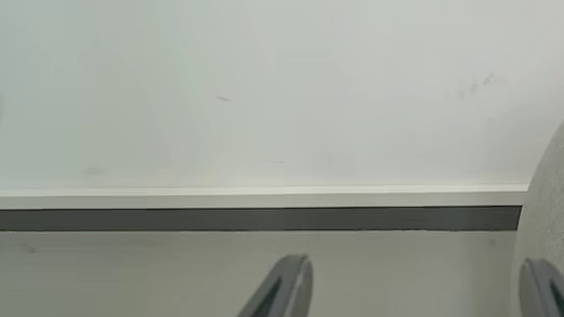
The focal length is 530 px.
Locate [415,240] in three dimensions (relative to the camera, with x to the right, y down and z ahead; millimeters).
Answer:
(170, 106, 678)

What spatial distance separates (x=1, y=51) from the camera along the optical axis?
696mm

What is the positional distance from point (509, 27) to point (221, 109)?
337mm

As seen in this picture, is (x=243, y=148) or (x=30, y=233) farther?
(x=30, y=233)

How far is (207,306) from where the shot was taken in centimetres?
64.4

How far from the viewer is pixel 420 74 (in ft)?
1.90

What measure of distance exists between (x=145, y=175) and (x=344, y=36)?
32.7cm

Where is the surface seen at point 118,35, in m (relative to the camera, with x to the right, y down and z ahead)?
(-0.168, -0.128, 0.648)

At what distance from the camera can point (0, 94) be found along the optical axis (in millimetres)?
730

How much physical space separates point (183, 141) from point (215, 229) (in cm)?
13.4

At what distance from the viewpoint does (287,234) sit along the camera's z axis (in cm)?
73.4

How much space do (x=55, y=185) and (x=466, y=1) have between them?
57.7 centimetres

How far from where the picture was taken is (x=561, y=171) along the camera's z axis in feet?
0.95

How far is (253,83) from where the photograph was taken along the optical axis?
637 millimetres

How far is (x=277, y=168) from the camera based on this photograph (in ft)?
2.27

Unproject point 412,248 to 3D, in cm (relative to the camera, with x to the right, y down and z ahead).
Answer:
(16.4, 11.4, 66.4)

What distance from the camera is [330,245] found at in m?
0.70

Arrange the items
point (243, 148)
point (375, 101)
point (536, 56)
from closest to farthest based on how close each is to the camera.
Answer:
point (536, 56) < point (375, 101) < point (243, 148)

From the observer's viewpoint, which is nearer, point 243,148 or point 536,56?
point 536,56

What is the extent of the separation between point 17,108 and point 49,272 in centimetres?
20.3

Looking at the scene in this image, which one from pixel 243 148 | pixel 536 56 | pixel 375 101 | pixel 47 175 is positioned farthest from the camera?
pixel 47 175

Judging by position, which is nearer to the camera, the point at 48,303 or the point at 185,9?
the point at 185,9

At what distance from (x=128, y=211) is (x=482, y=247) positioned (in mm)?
477
